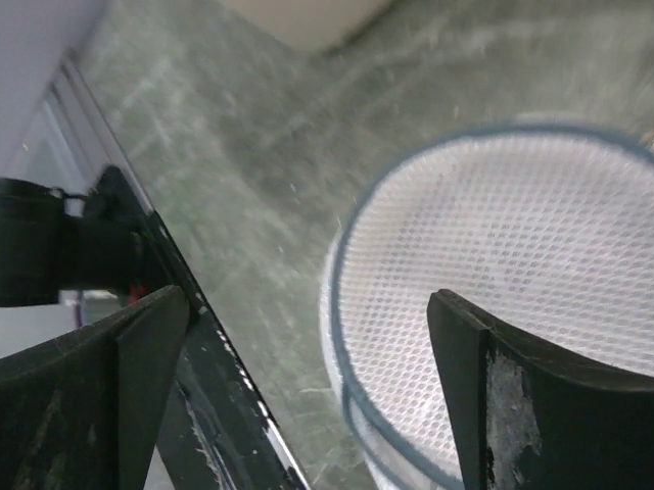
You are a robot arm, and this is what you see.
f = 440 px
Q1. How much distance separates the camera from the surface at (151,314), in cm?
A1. 11.9 centimetres

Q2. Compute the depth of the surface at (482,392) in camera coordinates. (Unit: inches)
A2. 3.9 inches

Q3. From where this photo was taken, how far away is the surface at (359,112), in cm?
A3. 28.9 centimetres

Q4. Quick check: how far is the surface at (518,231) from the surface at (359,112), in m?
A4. 0.145 metres

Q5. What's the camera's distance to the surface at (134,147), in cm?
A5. 43.0 centimetres

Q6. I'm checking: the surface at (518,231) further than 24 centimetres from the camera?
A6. no

